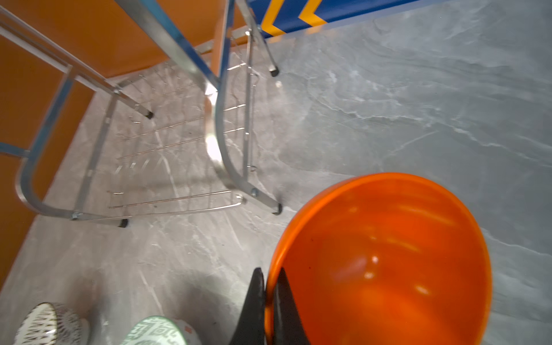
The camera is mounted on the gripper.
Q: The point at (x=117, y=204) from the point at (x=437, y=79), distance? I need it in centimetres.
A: About 57.2 cm, straight-line.
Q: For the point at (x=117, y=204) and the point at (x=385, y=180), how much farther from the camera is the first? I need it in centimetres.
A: 30.7 cm more distance.
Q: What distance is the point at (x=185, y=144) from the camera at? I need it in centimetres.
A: About 38.0 cm.
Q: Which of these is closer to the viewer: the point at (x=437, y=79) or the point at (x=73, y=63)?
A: The point at (x=437, y=79), I think.
